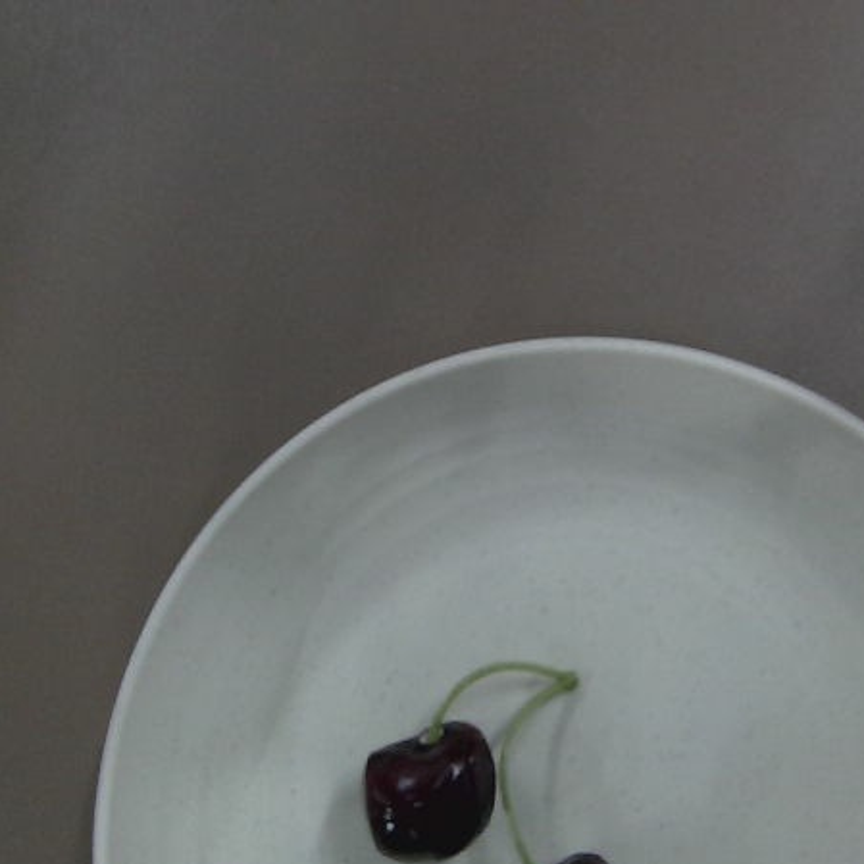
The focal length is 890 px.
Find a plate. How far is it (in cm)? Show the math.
Pixel: (822, 720)
Endpoints: (600, 339), (600, 851)
Size in the image = 851 - 339 = 512 px
Actual size ≈ 11.2 cm
Distance = focal length × actual size / size in the image = 890 × 11.2 / 512 = 19.5 cm
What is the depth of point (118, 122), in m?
0.251
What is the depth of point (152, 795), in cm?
19.1
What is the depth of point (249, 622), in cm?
20.0
